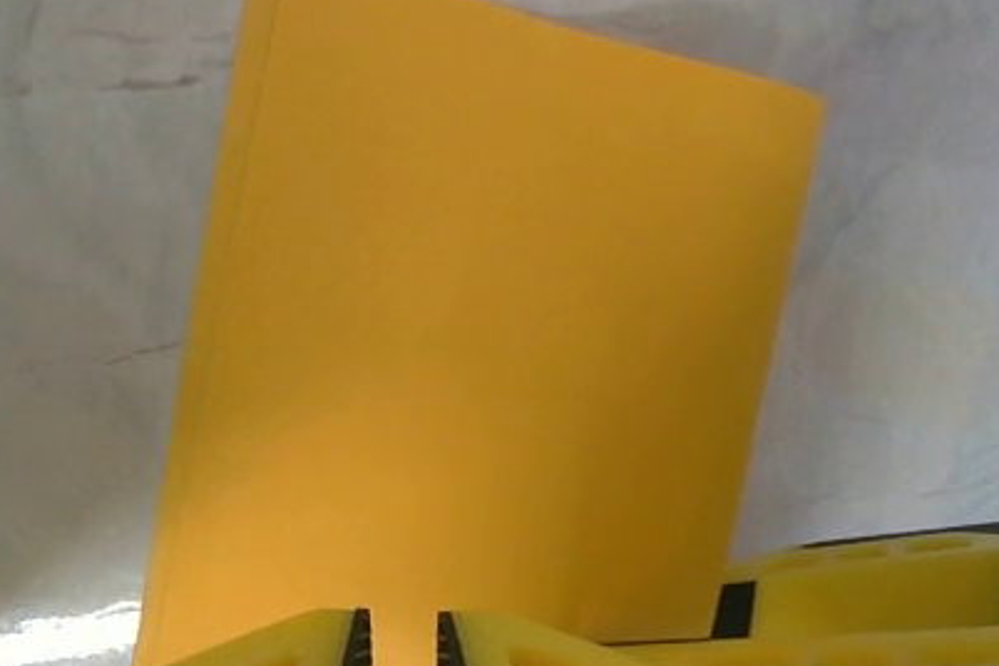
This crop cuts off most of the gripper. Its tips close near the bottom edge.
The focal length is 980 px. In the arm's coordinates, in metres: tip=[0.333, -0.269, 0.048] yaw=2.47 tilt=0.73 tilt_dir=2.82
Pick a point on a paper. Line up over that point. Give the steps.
Paper: at (488, 364)
Where the gripper would land: (246, 549)
Error right in the image ≈ 0.035 m
Error up in the image ≈ 0.017 m
Image right, in the arm's axes = (cos(yaw), sin(yaw)) = (cos(2.47), sin(2.47)) = (-0.783, 0.622)
Image up, in the arm's axes = (-sin(yaw), cos(yaw)) = (-0.622, -0.783)
Move = error right × image right + error up × image up = 0.035 × (-0.783, 0.622) + 0.017 × (-0.622, -0.783) = (-0.038, 0.008) m
New position = tip + move = (0.333, -0.269) + (-0.038, 0.008) = (0.295, -0.261) m
Length of the move = √((-0.038)² + 0.008²) = 0.039 m
Already lined up (within 0.02 m)? 0.039 ≥ 0.02, so no
